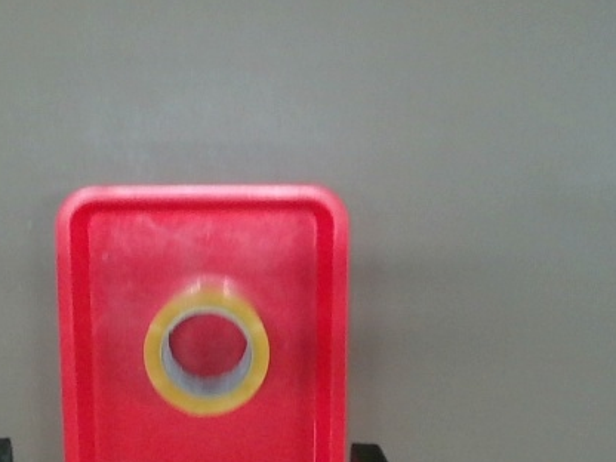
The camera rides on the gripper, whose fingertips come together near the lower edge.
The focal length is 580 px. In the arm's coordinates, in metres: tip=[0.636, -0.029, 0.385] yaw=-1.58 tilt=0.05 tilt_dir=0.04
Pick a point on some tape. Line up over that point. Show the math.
Tape: pixel (166, 366)
Going straight down, the gripper lands at: (210, 284)
Gap right in the image ≈ -0.040 m
Gap up in the image ≈ -0.068 m
Image right, in the arm's axes = (cos(yaw), sin(yaw)) = (cos(-1.58), sin(-1.58)) = (-0.009, -1.000)
Image up, in the arm's axes = (-sin(yaw), cos(yaw)) = (1.000, -0.009)
Move = gap right · image right + gap up · image up = -0.040 · (-0.009, -1.000) + (-0.068) · (1.000, -0.009) = (-0.068, 0.041) m
Goal = tip + move = (0.636, -0.029) + (-0.068, 0.041) = (0.568, 0.012) m
Distance to move = √((-0.068)² + 0.041²) = 0.079 m
Lined up to begin with (within 0.02 m)? 0.079 ≥ 0.02, so no
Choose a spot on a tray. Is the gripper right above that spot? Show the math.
Tray: pixel (117, 276)
Going straight down, the gripper lands at: (210, 284)
Gap right in the image ≈ -0.088 m
Gap up in the image ≈ 0.009 m
Image right, in the arm's axes = (cos(yaw), sin(yaw)) = (cos(-1.58), sin(-1.58)) = (-0.009, -1.000)
Image up, in the arm's axes = (-sin(yaw), cos(yaw)) = (1.000, -0.009)
Move = gap right · image right + gap up · image up = -0.088 · (-0.009, -1.000) + 0.009 · (1.000, -0.009) = (0.010, 0.088) m
Goal = tip + move = (0.636, -0.029) + (0.010, 0.088) = (0.646, 0.059) m
Distance to move = √(0.010² + 0.088²) = 0.089 m
Lined up (within 0.02 m)? 0.089 ≥ 0.02, so no
